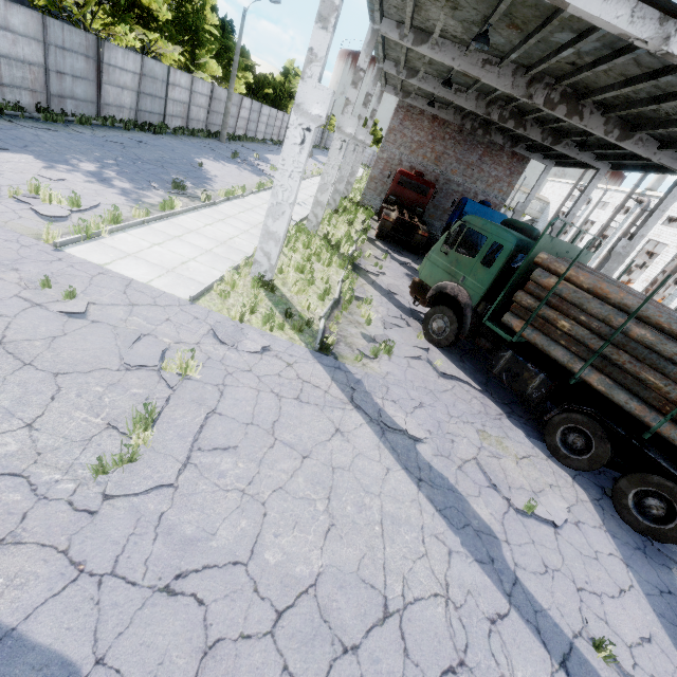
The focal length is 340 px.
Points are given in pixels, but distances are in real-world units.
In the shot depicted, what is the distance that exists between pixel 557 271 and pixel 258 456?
7.15 metres

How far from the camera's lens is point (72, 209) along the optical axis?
8945 mm

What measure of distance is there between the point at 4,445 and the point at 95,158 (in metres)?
13.8

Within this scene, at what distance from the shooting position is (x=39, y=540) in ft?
10.7

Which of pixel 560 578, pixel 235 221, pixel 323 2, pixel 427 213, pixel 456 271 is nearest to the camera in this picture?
pixel 560 578

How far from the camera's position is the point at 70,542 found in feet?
11.0

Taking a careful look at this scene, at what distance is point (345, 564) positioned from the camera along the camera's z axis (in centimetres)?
412

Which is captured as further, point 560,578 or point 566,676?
point 560,578

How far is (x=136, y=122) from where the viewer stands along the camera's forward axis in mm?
20219

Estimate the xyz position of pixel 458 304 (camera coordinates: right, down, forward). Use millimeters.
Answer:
(3541, -1014, 9984)

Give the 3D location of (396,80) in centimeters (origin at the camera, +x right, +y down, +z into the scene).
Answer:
(364, -1624, 2134)

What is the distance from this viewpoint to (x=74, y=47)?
15.6m

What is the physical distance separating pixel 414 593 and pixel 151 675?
9.25ft

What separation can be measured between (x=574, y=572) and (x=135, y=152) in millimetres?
21154

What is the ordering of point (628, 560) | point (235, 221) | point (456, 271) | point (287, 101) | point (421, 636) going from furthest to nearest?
point (287, 101) → point (235, 221) → point (456, 271) → point (628, 560) → point (421, 636)

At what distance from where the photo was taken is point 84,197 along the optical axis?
9.95 meters

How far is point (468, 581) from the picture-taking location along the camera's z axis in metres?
4.52

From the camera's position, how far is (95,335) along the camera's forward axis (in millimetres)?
5680

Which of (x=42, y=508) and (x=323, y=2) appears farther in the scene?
(x=323, y=2)

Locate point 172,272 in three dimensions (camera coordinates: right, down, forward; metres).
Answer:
(-4.05, -1.62, 8.28)

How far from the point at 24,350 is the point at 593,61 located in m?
15.4

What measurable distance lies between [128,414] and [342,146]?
523 inches

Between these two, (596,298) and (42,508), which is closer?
(42,508)
